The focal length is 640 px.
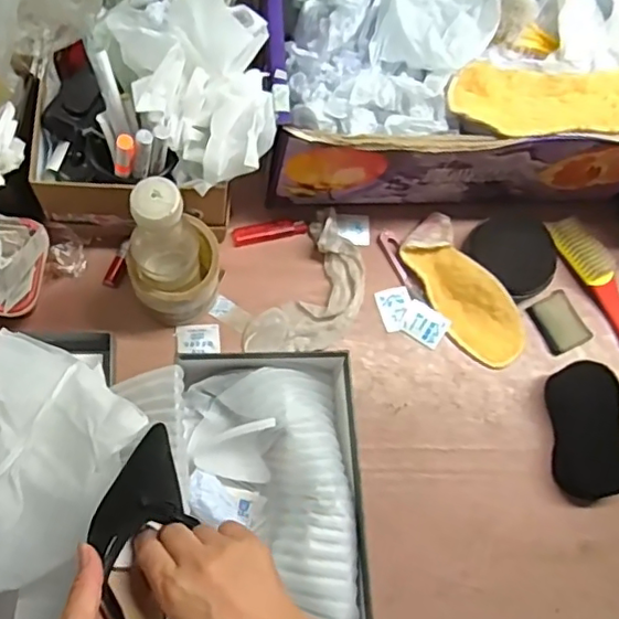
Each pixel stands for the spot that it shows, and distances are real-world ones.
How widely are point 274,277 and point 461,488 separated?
0.934 feet

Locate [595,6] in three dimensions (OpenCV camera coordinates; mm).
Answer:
(262, -282, 652)

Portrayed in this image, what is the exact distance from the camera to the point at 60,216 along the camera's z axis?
2.041 feet

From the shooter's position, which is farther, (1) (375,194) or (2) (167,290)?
(1) (375,194)

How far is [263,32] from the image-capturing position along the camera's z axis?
580 millimetres

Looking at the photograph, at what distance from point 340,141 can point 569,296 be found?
12.34 inches

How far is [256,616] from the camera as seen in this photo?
1.293 ft

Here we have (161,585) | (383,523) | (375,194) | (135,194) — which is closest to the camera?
(161,585)

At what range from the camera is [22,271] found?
59.5 cm

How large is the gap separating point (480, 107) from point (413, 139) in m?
0.068

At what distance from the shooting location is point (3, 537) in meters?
0.458

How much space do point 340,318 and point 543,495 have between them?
26.2cm

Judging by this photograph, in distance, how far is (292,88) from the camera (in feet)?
2.021

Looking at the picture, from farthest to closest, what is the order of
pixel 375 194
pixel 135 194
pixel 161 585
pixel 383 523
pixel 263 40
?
pixel 375 194, pixel 383 523, pixel 263 40, pixel 135 194, pixel 161 585

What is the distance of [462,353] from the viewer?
697 millimetres

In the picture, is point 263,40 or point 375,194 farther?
point 375,194

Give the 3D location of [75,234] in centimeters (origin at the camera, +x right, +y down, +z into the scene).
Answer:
(-24.2, -7.8, 64.1)

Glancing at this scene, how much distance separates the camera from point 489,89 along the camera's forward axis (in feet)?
2.060

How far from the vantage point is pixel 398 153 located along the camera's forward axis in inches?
24.14

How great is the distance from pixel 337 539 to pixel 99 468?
205mm

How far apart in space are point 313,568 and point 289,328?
0.783 ft

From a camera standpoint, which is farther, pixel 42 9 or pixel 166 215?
pixel 42 9

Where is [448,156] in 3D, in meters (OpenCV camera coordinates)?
(0.129, -0.145, 0.640)
